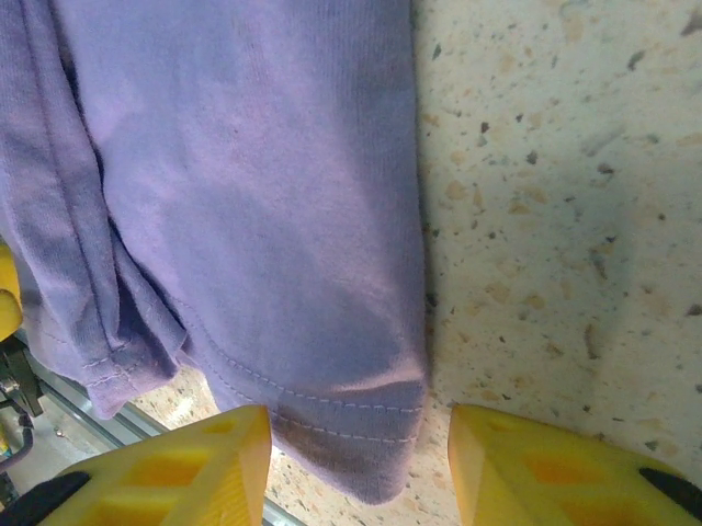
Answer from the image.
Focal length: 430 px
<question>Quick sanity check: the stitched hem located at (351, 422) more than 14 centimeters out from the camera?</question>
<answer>Nope</answer>
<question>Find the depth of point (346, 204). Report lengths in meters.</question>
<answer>Close to 0.074 meters.</answer>
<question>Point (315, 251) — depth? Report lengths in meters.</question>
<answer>The depth is 0.084 meters.</answer>
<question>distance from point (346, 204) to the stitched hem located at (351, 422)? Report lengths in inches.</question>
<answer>Around 1.8 inches.</answer>
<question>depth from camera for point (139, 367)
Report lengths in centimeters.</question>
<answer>I'd estimate 13.0 centimeters.</answer>
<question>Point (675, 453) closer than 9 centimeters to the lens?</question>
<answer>Yep</answer>
